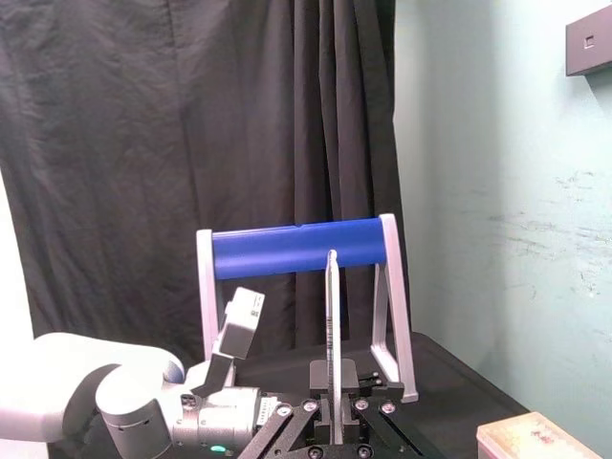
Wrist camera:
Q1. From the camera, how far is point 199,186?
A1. 1.22 metres.

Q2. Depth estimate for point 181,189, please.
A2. 1.23 metres.

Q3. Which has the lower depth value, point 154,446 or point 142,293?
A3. Point 154,446.

